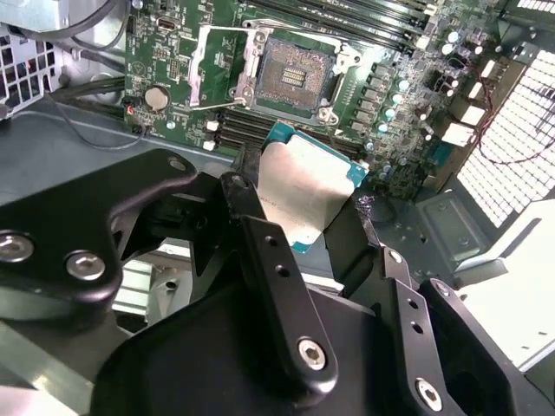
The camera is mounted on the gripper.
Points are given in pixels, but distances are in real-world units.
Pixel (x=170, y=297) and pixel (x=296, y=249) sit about 0.316 m from each other.
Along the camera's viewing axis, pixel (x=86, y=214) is 0.071 m out.
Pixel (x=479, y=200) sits 0.273 m from the camera.
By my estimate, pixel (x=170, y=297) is 0.430 m from the camera.
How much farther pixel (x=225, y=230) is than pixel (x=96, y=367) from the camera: 0.042 m.
